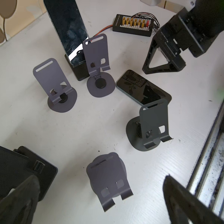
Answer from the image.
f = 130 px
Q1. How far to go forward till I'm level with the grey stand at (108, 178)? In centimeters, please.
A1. That'd be 7.9cm.

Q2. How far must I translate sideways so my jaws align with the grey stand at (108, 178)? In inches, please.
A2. 0.5in right, more or less.

